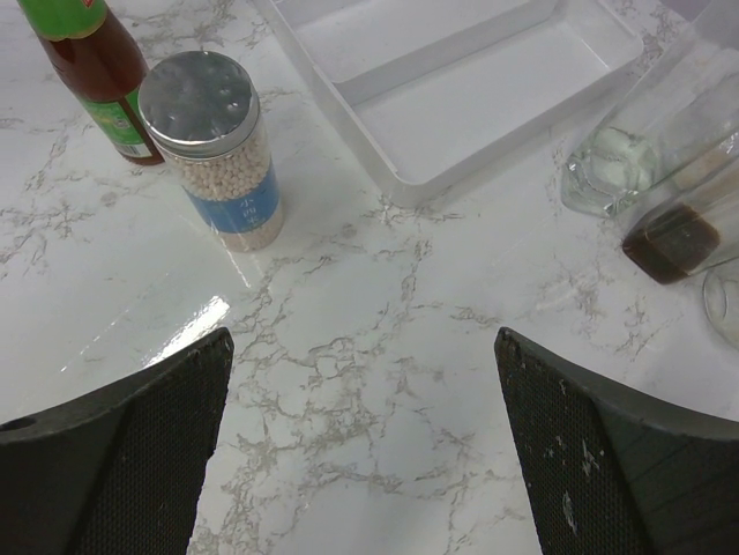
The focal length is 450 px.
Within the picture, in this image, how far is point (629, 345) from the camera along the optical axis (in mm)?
359

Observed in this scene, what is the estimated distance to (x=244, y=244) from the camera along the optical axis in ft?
1.116

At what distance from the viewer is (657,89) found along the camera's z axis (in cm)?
30.0

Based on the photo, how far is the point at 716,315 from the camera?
1.174 feet

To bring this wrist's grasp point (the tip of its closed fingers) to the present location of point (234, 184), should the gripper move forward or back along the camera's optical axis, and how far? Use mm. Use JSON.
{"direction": "forward", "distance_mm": 109}

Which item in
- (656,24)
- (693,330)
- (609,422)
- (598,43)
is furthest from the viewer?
(656,24)

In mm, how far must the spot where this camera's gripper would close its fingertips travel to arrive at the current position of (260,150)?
151

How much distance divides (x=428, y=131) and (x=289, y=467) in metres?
0.296

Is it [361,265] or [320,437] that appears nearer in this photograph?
[320,437]

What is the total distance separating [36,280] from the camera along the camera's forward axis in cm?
33.8

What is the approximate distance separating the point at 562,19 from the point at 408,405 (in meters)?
0.405

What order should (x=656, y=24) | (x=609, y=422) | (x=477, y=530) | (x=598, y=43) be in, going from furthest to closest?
(x=656, y=24) > (x=598, y=43) > (x=477, y=530) > (x=609, y=422)

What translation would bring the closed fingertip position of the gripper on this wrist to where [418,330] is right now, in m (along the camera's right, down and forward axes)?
(0.041, 0.019, 0.200)

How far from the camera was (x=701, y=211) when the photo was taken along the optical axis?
33.9 centimetres

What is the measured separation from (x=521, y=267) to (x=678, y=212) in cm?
12.4

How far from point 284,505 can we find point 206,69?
0.274 m

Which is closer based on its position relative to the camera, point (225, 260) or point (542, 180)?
point (225, 260)

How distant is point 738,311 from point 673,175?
11.9 centimetres

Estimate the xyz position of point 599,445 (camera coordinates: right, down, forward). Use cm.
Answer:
(4.3, 3.1, 8.3)

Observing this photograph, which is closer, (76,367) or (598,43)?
(76,367)

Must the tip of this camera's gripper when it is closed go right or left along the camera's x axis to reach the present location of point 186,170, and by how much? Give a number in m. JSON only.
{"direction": "left", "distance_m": 0.094}

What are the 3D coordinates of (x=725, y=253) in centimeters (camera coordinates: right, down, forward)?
(26.8, -1.8, 33.4)

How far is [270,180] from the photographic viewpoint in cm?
29.0

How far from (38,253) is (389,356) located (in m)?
0.281

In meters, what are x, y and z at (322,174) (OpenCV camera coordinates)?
(-0.038, -0.088, 0.382)

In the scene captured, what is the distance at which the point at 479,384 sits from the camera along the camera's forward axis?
34.1 centimetres

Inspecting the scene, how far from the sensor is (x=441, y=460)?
323 millimetres
